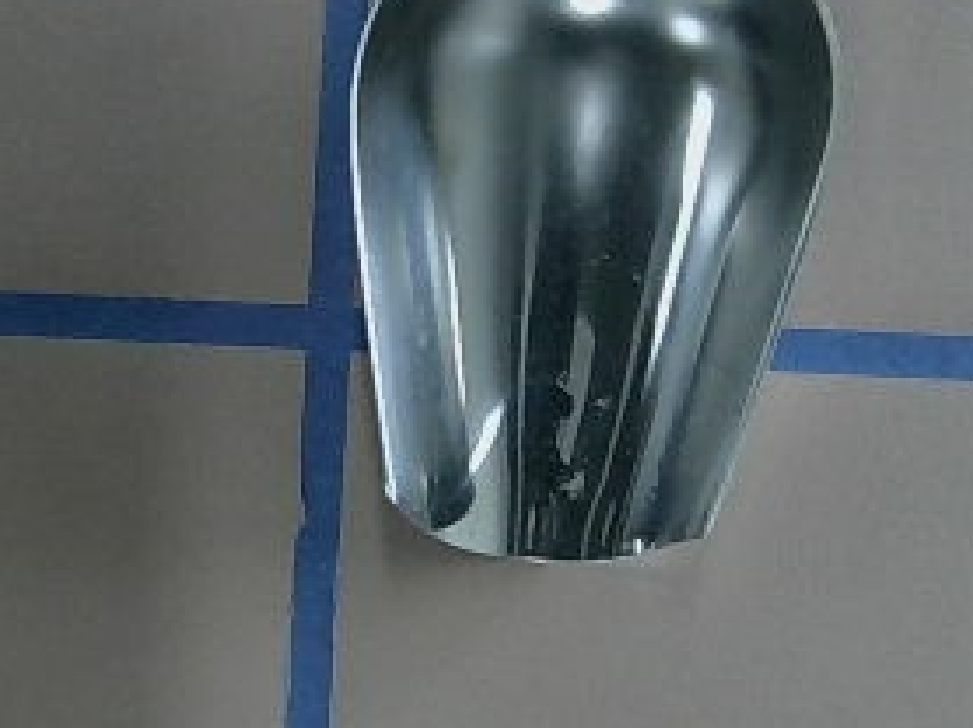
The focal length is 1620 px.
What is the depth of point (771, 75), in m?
0.325
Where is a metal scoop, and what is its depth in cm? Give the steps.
Pixel: (593, 64)
Endpoints: (369, 31), (827, 31)
Size in pixels = 827 - 369 = 458 px
Real size ≈ 9.1 cm
Distance = focal length × real size / size in pixels = 1620 × 9.1 / 458 = 32.2 cm
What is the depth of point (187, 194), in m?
0.368
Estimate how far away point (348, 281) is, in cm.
36.7
